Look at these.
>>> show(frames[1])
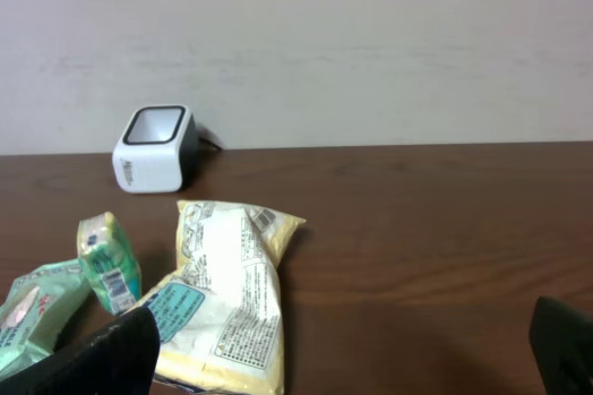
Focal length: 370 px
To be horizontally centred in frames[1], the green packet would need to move right.
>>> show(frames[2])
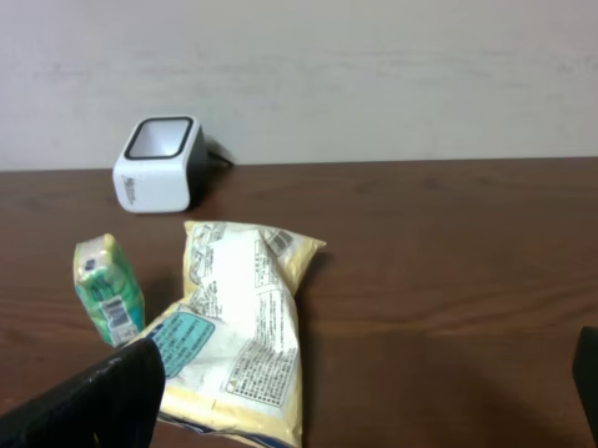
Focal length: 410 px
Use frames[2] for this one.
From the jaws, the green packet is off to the left as seen in the photo.
